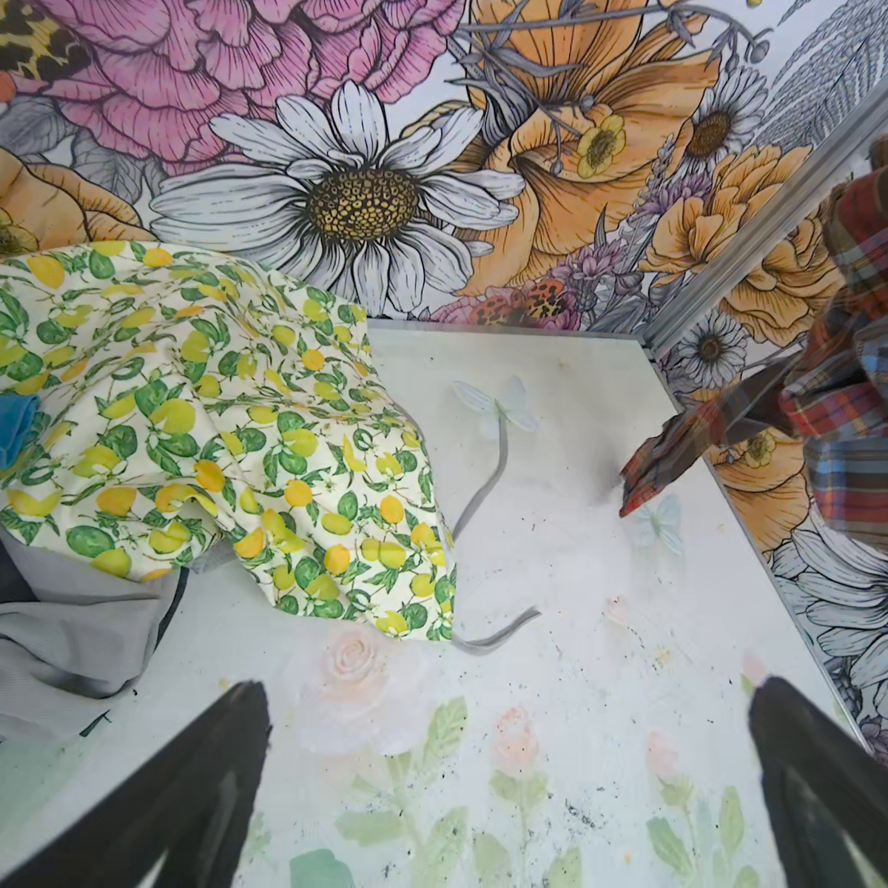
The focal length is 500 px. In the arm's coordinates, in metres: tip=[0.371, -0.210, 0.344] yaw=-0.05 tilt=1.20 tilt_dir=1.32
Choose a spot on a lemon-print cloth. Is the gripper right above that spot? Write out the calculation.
Lemon-print cloth: at (177, 467)
Spot straight below the gripper: (271, 822)
Error right in the image ≈ -0.114 m
Error up in the image ≈ 0.165 m
Image right, in the arm's axes = (cos(yaw), sin(yaw)) = (cos(-0.05), sin(-0.05)) = (0.999, -0.050)
Image up, in the arm's axes = (-sin(yaw), cos(yaw)) = (0.050, 0.999)
Move = error right * image right + error up * image up = -0.114 * (0.999, -0.050) + 0.165 * (0.050, 0.999) = (-0.106, 0.171) m
Goal = tip + move = (0.371, -0.210) + (-0.106, 0.171) = (0.265, -0.039) m
Length of the move = sqrt((-0.106)^2 + 0.171^2) = 0.201 m
Lined up (within 0.02 m)? 0.201 >= 0.02, so no
